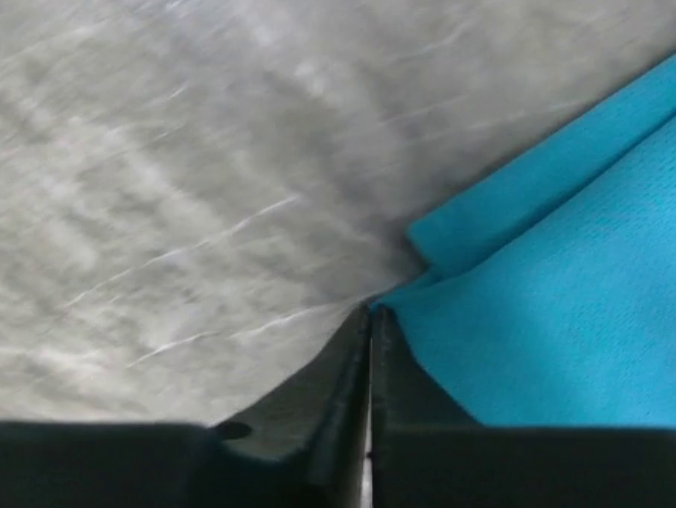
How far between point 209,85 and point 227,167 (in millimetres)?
18

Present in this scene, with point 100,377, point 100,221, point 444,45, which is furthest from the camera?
point 100,377

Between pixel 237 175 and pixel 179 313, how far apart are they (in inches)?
1.65

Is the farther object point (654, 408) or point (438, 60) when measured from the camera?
point (654, 408)

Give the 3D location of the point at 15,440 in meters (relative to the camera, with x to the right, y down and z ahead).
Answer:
(-0.019, 0.011, 0.036)

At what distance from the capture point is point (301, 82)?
0.120 meters

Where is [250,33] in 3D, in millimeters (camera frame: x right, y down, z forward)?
(-17, -43, 115)

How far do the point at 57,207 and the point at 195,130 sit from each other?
3.7cm

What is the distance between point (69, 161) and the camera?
129mm

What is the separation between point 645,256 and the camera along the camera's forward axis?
0.128 metres

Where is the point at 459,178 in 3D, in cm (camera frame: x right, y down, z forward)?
(2.8, -1.7, 13.1)

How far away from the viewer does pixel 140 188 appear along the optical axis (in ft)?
0.434

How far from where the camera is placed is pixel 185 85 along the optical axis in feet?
0.395

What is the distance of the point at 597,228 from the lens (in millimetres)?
127

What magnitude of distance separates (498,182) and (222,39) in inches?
2.55

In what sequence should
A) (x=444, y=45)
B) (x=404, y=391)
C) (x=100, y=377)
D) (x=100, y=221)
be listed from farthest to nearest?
(x=100, y=377) → (x=100, y=221) → (x=444, y=45) → (x=404, y=391)

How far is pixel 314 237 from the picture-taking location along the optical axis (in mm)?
139

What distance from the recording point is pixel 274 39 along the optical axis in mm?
115

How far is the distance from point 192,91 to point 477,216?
0.219 feet

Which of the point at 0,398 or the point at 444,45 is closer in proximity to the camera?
the point at 444,45

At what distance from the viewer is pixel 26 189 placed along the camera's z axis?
132 millimetres

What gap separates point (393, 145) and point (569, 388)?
0.077 m

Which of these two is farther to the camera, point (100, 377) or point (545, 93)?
point (100, 377)
